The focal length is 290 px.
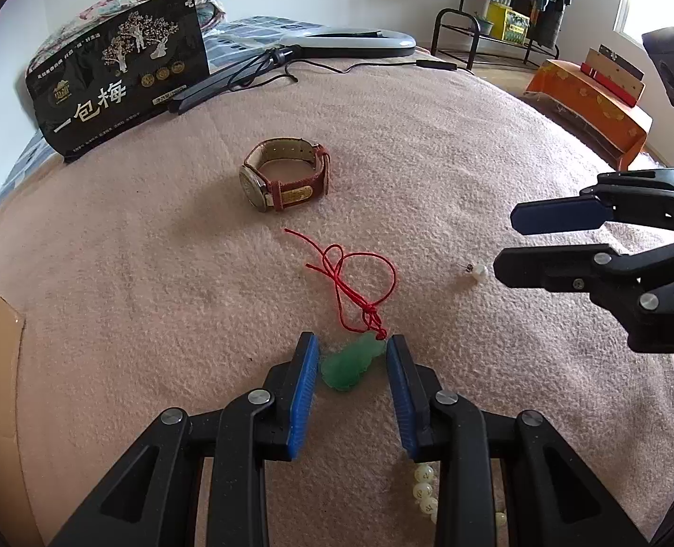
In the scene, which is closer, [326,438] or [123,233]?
[326,438]

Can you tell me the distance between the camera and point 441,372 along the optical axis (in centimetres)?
11.8

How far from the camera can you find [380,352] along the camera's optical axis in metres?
0.12

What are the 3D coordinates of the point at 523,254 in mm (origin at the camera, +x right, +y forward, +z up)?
(75, 100, 8)

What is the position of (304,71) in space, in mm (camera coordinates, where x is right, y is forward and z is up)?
(-47, 320, 270)

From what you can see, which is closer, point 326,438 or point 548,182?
point 326,438

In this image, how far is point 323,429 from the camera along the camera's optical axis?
0.11 m

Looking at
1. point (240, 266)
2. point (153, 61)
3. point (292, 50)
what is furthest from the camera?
point (292, 50)

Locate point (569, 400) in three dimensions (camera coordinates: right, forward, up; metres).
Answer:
(0.119, 0.104, -0.067)

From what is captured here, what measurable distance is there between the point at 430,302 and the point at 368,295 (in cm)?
3.1

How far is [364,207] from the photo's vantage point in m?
0.17

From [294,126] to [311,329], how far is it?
0.18 m

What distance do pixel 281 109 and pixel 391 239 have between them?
191 mm

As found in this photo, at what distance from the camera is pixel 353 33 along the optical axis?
1.540 feet

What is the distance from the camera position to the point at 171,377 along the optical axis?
11.4cm

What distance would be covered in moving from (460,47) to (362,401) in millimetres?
2507

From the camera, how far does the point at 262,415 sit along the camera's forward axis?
0.07 m

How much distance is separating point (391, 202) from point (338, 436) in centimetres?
13.4

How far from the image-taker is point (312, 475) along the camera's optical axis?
9.5 cm

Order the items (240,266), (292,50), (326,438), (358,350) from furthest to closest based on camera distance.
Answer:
(292,50) > (240,266) > (358,350) > (326,438)

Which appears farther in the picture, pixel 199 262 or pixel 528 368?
pixel 199 262

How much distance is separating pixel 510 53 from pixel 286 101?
2.86 m

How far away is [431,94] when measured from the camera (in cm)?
28.1
